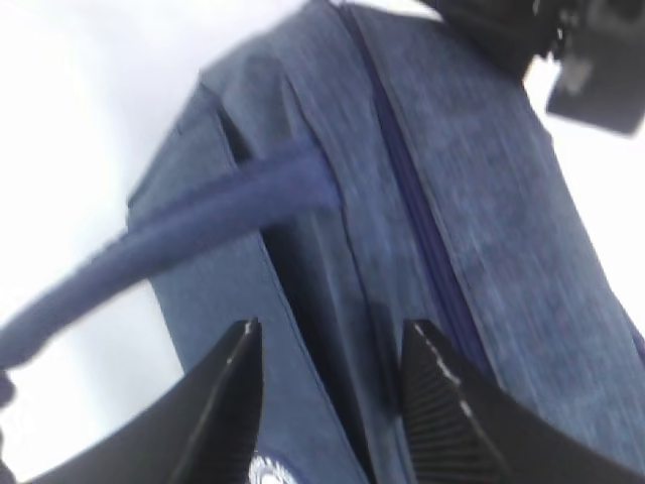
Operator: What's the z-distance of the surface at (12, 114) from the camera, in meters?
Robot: 0.233
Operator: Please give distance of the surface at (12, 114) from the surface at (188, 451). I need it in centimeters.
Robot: 22.4
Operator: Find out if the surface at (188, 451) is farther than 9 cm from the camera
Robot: no
